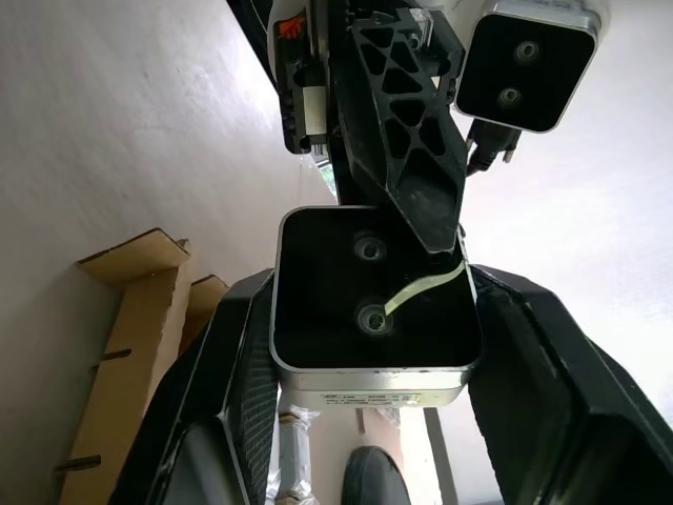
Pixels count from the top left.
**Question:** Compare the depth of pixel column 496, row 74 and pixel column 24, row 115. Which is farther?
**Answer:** Pixel column 24, row 115

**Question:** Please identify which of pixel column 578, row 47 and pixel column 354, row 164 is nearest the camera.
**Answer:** Pixel column 354, row 164

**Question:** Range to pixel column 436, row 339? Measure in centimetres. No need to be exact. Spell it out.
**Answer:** Eight centimetres

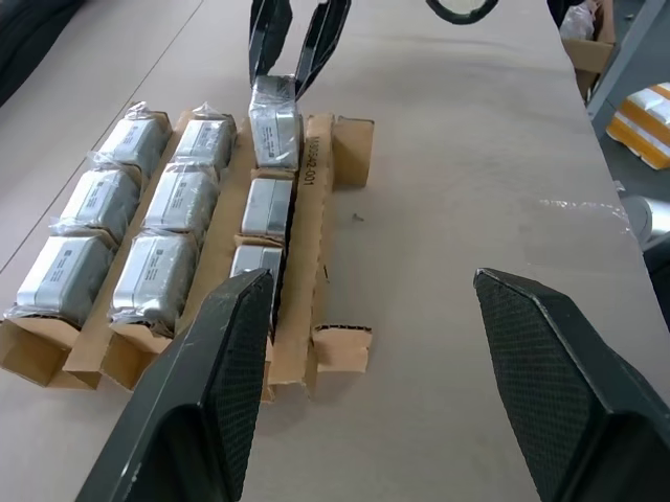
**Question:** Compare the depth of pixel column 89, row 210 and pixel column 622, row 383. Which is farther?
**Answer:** Pixel column 89, row 210

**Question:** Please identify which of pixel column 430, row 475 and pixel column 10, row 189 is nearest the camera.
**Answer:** Pixel column 430, row 475

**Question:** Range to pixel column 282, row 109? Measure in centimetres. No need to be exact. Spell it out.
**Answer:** Twenty-one centimetres

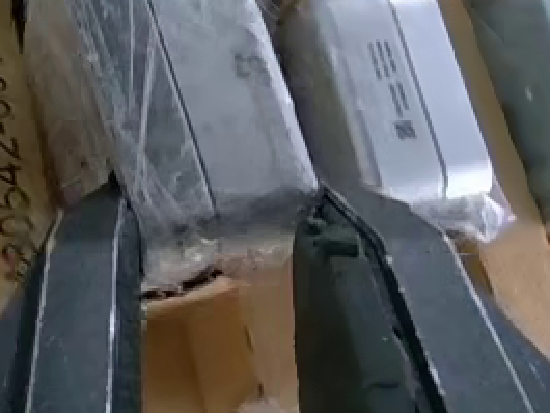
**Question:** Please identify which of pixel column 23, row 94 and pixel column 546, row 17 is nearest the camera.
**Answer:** Pixel column 23, row 94

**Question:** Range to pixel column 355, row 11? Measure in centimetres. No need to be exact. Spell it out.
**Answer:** Fourteen centimetres

